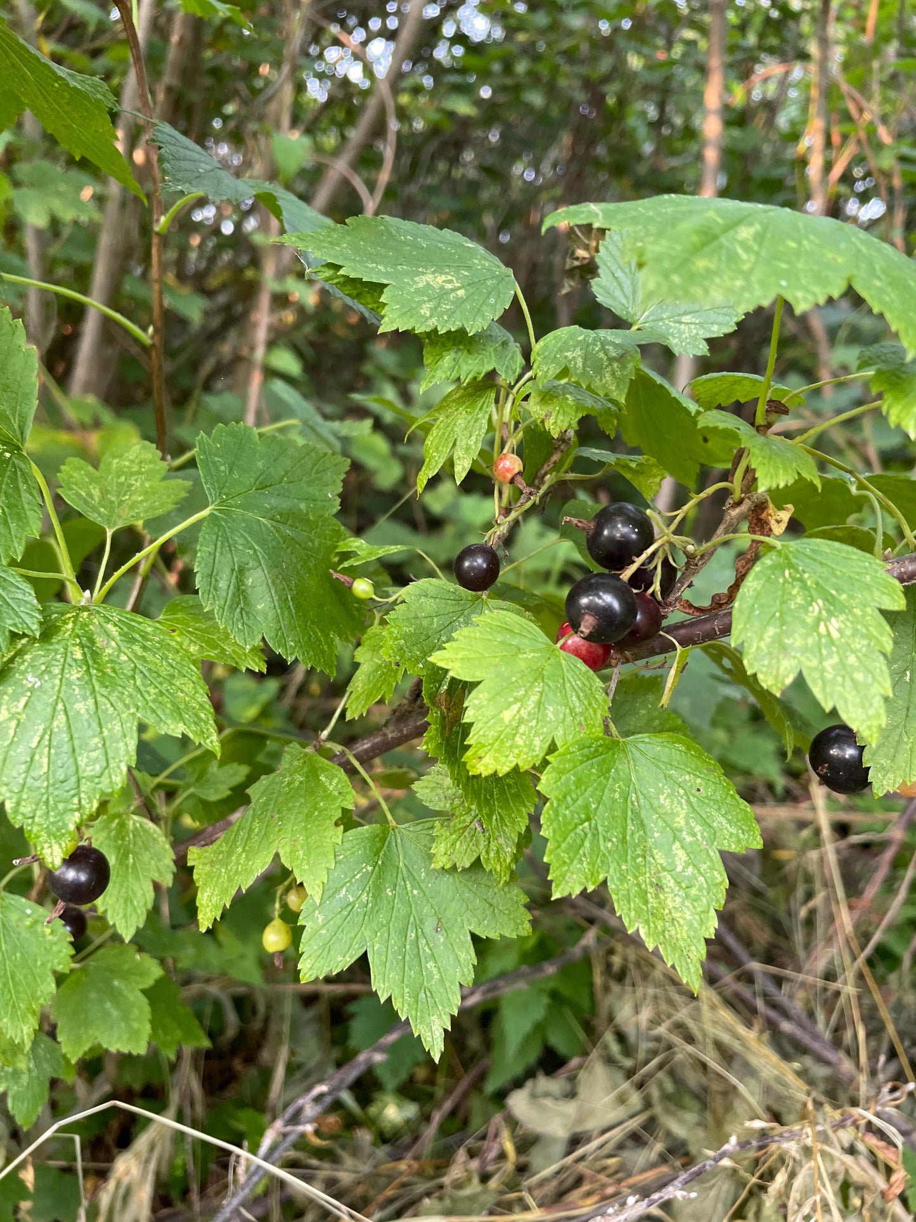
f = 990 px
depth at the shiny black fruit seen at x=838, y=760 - 0.16 metres
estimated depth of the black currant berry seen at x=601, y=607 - 0.15 metres
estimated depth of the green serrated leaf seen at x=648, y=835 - 0.14 metres
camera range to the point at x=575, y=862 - 0.14 metres
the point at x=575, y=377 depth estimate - 0.15 metres
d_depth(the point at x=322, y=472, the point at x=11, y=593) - 0.05 metres
